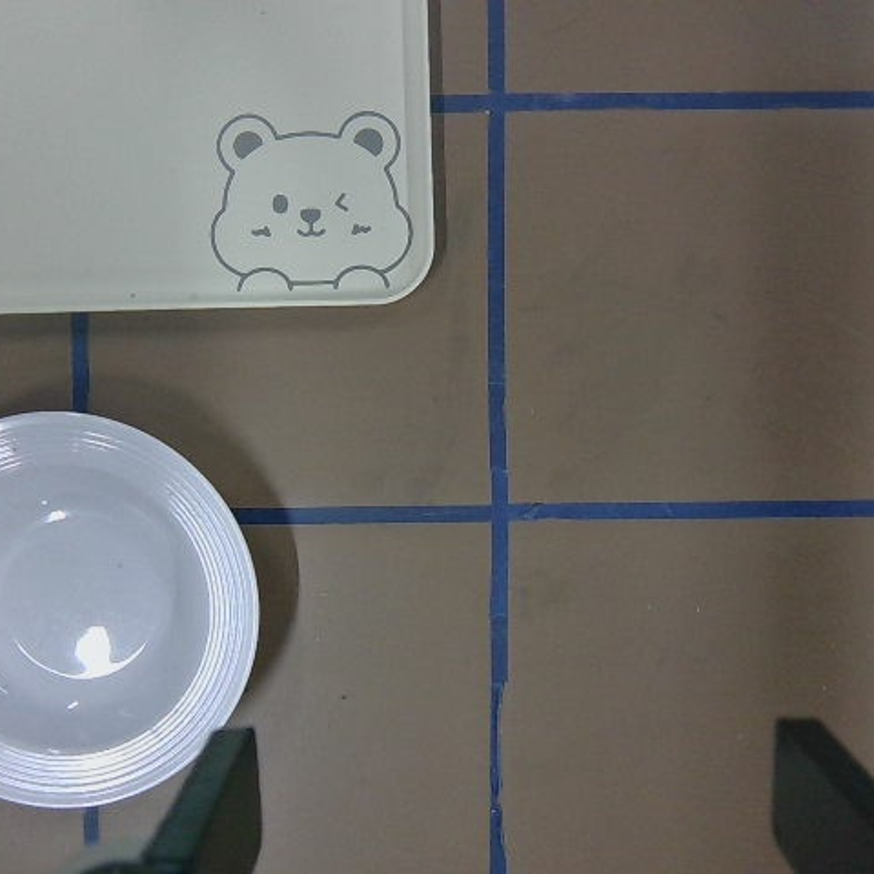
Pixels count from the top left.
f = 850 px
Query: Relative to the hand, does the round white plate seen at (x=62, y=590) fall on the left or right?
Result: left
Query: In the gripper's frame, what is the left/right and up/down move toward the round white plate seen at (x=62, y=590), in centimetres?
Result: left: 23.8, down: 6.9
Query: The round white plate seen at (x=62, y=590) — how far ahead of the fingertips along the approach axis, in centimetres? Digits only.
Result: 32.8
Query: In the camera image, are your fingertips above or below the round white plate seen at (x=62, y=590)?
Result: below
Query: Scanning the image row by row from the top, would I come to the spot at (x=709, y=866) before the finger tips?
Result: no
